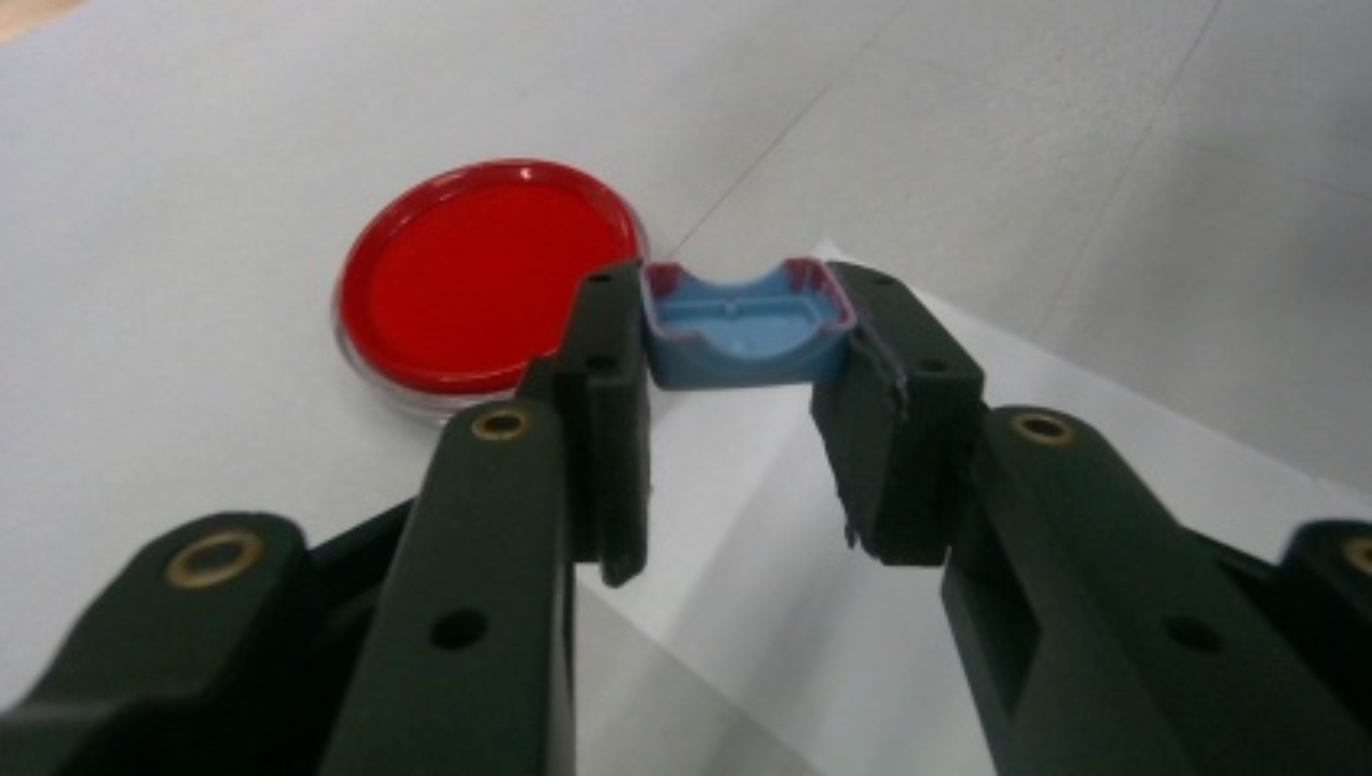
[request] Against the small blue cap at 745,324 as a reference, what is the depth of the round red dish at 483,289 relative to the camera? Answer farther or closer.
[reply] farther
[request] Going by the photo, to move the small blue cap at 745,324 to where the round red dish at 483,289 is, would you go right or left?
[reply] left
